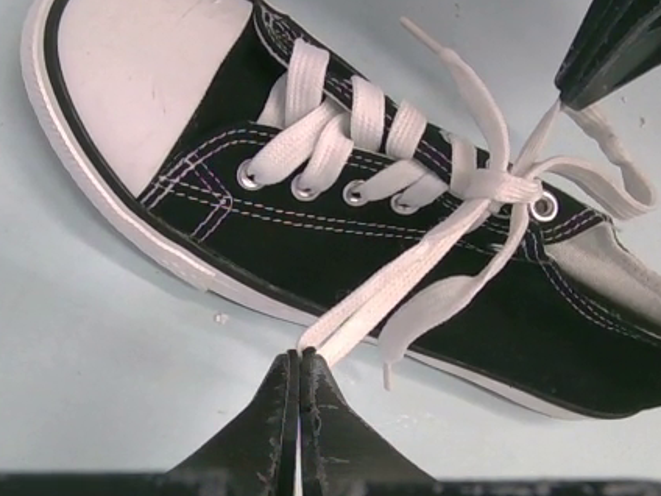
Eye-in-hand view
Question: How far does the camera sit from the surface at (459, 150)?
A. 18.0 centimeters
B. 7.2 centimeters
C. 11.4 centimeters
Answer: A

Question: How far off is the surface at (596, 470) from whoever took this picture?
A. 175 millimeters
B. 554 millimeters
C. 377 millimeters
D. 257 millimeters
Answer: D

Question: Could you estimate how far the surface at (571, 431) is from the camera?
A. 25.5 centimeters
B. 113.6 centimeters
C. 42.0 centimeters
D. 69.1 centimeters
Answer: A

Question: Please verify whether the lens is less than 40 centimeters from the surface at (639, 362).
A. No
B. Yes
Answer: B

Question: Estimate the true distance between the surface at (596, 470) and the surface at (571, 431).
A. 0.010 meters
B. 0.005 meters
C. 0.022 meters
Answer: C

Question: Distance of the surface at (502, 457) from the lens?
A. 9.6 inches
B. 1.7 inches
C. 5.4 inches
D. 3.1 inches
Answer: A

